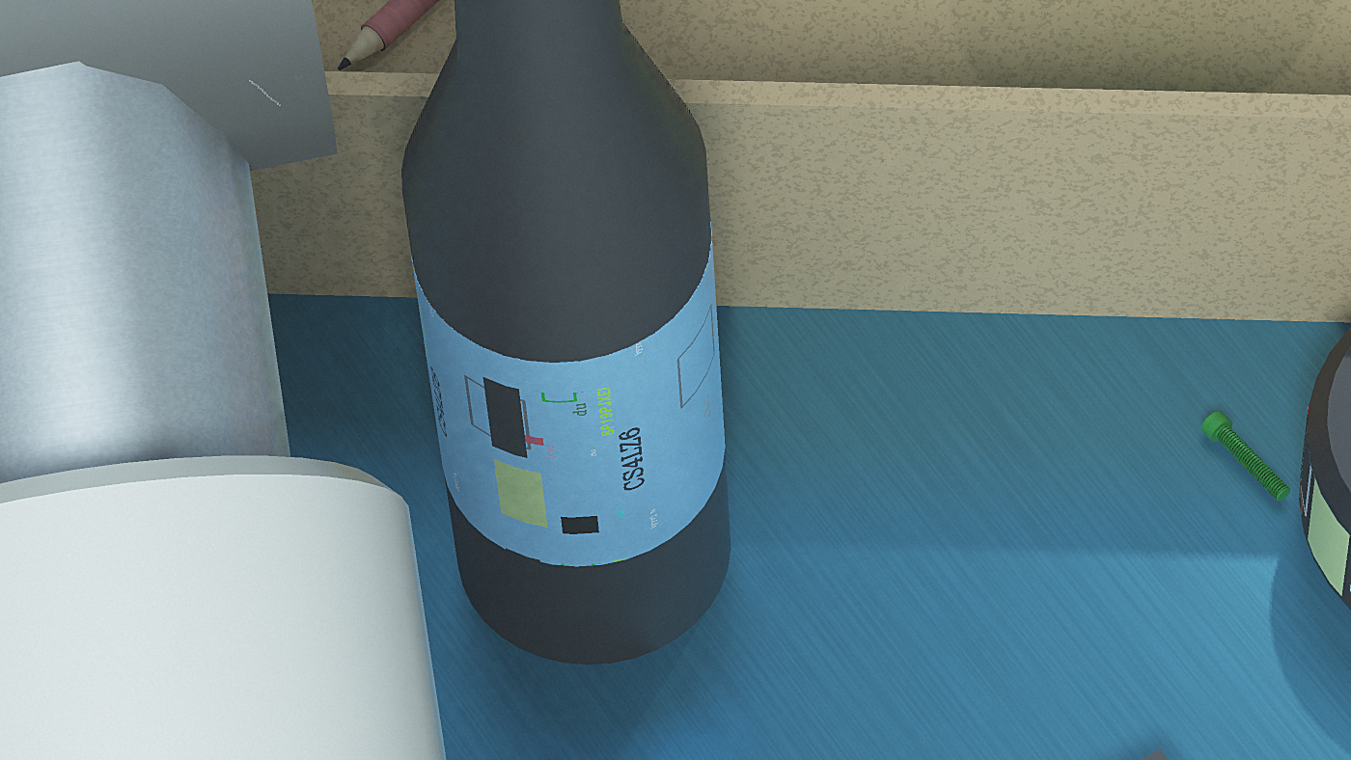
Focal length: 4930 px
[request] Estimate the true distance between pixel (912, 307) and pixel (1168, 108).
A: 5.5 cm
B: 9.1 cm
C: 3.3 cm
[reply] B: 9.1 cm
[request] The bolt at pixel (1243, 453) — depth?
A: 218.0 cm
B: 107.8 cm
[reply] B: 107.8 cm
[request] how much farther is pixel (592, 616) compared to pixel (49, 639)
A: 145.4 cm
B: 49.7 cm
C: 85.0 cm
[reply] B: 49.7 cm
[request] How far would I have to move to get from pixel (1037, 174) to the bolt at pixel (1243, 453) in a straight line?
A: 23.7 cm
B: 13.5 cm
C: 7.7 cm
[reply] C: 7.7 cm
[request] From the camera, how far is pixel (839, 10)?
A: 247.1 cm
B: 528.7 cm
C: 115.5 cm
D: 54.0 cm
[reply] C: 115.5 cm
